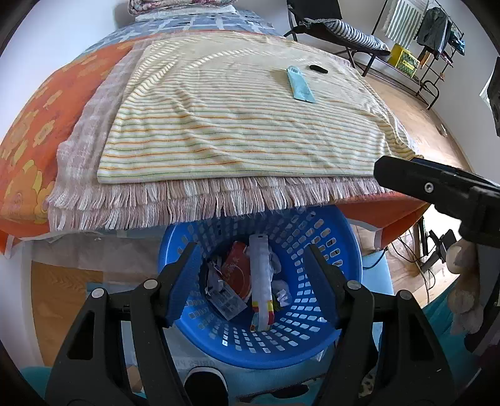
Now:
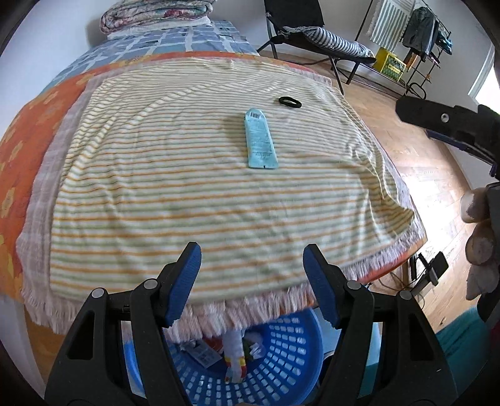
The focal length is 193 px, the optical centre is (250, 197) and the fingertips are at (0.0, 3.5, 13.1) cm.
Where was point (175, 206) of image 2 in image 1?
[241, 111]
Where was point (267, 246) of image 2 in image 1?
[314, 145]
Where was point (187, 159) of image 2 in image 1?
[246, 88]
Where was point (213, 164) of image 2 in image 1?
[267, 93]
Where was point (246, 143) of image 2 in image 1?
[290, 85]
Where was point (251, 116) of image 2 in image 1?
[291, 71]
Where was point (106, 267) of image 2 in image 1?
[172, 149]
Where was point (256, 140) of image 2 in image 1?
[298, 84]
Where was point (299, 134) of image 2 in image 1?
[328, 89]
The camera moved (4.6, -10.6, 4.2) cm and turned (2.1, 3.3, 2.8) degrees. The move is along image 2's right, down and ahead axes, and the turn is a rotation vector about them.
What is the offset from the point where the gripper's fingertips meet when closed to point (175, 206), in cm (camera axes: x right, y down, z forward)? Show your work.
In image 1: (241, 111)
Lens distortion: too large to triangulate
Depth ≈ 18.5 cm
Right of the camera ≈ -7.6 cm
Down from the camera ≈ 1.0 cm
From the fingertips = (right, down, depth) - fingertips = (-7.6, 1.0, 18.5) - (0.0, 3.5, 13.1) = (-7.6, -2.5, 5.4) cm
Is that point where the fingertips would close? no
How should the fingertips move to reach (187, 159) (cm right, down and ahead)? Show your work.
In image 1: (246, 88)
Lens distortion: too large to triangulate
Depth ≈ 21.6 cm
Right of the camera ≈ -7.5 cm
Down from the camera ≈ -4.4 cm
From the fingertips = (right, down, depth) - fingertips = (-7.5, -4.4, 21.6) - (0.0, 3.5, 13.1) = (-7.5, -7.9, 8.5) cm
Is that point where the fingertips would close? no
